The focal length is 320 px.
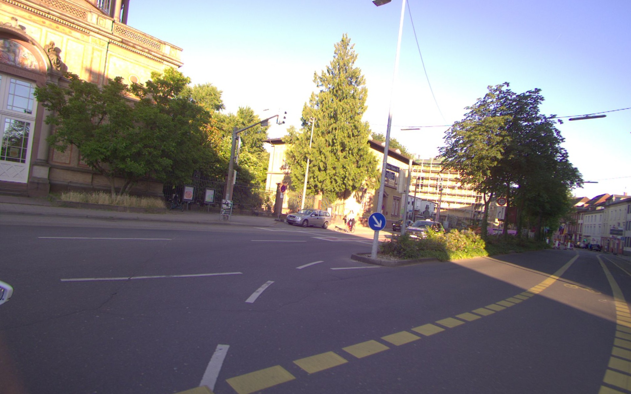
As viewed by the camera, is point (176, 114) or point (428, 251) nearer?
point (428, 251)

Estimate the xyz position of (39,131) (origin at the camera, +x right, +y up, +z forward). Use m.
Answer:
(-14.91, 3.83, 17.44)

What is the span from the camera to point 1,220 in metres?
10.3

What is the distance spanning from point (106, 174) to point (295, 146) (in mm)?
18921

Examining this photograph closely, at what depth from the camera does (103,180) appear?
1962 centimetres

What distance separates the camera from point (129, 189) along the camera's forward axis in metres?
18.0

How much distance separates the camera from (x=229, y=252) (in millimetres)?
8930

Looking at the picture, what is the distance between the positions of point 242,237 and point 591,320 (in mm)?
10806

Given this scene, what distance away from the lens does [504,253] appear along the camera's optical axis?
2088 cm

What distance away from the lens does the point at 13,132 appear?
55.7 feet

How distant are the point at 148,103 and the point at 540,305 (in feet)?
69.0

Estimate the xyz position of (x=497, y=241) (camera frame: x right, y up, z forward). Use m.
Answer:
(12.53, -2.41, 22.46)

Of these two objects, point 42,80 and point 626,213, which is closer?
point 42,80

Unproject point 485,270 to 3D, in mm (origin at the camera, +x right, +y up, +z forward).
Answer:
(6428, -2369, 12335)

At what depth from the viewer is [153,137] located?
16933 millimetres

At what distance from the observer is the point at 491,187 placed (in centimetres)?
1969

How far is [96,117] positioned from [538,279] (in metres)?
21.8

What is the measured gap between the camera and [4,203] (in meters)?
13.5

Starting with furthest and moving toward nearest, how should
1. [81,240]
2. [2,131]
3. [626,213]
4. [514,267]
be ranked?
[626,213] → [2,131] → [514,267] → [81,240]

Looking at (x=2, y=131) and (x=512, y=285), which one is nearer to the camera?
(x=512, y=285)

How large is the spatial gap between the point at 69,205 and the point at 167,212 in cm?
526

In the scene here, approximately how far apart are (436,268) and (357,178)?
2299 centimetres

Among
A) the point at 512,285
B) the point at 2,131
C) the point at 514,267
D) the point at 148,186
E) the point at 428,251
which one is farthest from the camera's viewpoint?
the point at 148,186
